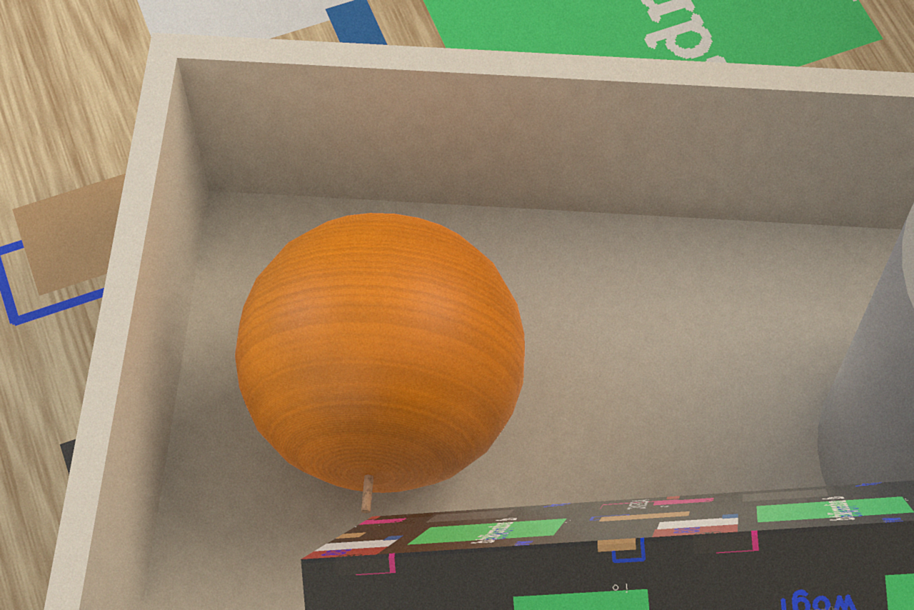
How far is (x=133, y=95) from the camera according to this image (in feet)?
1.891

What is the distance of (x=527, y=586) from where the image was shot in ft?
1.139

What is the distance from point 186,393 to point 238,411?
0.017 meters

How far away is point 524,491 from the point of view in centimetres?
50.5

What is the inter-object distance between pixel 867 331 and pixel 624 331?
0.098 meters

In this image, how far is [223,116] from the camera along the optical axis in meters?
0.516

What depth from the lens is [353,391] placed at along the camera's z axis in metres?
0.442

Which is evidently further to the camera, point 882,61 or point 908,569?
point 882,61

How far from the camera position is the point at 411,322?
1.452ft

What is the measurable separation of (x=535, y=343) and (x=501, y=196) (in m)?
0.051

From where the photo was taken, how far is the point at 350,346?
44.1cm

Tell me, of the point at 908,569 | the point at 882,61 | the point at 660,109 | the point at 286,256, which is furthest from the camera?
the point at 882,61

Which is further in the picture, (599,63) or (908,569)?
(599,63)

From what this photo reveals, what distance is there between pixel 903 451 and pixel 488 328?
0.113 metres

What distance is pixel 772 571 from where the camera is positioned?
33.9 cm

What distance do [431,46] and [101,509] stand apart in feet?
0.739

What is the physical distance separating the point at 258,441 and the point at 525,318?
0.091 metres

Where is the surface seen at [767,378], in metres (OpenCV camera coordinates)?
(0.095, 0.023, 0.522)

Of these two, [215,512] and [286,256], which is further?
[215,512]

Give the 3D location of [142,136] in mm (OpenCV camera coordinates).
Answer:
(-88, -47, 478)

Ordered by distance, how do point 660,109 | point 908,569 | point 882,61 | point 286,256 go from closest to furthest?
point 908,569, point 286,256, point 660,109, point 882,61

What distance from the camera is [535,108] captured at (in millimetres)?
502

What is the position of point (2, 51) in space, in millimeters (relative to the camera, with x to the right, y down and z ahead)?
(-156, -87, 585)
